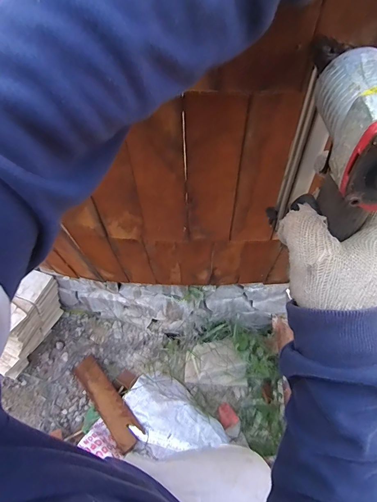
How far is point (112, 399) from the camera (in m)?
1.016
